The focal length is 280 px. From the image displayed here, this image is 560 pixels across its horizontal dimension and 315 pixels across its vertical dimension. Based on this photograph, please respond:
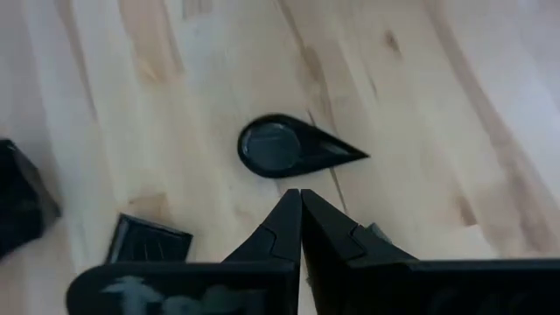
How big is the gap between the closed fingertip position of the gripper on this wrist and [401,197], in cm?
13.2

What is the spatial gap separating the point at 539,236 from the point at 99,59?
14.97 inches

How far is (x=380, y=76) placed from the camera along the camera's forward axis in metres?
0.228

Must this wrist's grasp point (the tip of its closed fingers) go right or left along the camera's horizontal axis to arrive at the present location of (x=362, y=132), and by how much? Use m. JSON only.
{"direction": "right", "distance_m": 0.055}

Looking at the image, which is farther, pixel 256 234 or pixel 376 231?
pixel 376 231

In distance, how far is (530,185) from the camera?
0.670 ft

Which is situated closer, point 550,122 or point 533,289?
point 533,289

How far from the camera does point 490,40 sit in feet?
0.732

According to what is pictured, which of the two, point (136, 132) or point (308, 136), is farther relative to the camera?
point (136, 132)

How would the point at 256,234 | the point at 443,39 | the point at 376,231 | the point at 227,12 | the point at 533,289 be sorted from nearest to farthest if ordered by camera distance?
the point at 533,289
the point at 256,234
the point at 376,231
the point at 443,39
the point at 227,12

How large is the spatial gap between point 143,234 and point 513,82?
30.7cm

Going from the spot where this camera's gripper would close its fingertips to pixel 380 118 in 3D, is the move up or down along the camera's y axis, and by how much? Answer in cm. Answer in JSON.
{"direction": "up", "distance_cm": 4.8}

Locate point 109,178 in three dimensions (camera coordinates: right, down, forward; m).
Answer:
(-0.142, 0.019, 0.238)

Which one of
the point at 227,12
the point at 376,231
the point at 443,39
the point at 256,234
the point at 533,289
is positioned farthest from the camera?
the point at 227,12

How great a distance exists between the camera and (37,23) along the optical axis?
26.9cm

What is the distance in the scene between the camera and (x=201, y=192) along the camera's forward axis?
228mm

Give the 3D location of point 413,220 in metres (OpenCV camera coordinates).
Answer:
(0.099, 0.047, 0.209)

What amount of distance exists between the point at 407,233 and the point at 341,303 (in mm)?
170

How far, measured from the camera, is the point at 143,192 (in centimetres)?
23.3

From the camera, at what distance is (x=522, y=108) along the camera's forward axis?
21.3 cm

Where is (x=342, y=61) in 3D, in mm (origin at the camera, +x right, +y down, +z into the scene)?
(52, -77, 233)

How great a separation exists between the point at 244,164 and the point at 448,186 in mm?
154

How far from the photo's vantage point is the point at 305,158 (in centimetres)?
20.9

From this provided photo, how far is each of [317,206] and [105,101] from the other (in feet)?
0.783

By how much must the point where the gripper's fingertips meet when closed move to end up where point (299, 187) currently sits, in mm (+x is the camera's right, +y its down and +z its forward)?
(5, 6, 112)

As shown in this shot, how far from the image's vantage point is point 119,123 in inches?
9.63

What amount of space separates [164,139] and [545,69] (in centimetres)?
30.5
